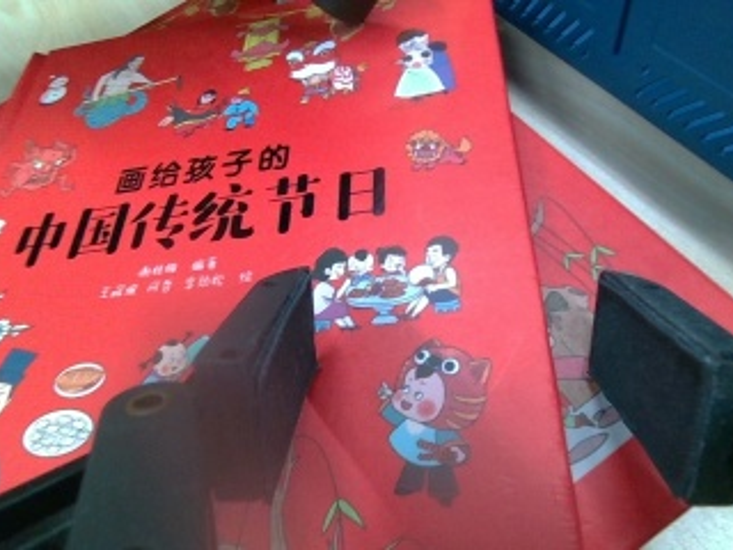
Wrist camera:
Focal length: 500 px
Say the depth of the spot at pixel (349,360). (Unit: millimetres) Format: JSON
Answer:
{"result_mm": 95}
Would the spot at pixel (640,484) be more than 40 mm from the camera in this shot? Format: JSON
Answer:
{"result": true}
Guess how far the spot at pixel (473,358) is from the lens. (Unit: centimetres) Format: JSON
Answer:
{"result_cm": 8.9}
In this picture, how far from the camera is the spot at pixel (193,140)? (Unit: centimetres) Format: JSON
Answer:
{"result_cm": 15.4}
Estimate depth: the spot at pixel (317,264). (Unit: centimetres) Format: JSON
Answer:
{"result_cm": 10.8}
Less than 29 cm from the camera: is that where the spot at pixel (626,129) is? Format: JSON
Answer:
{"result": true}
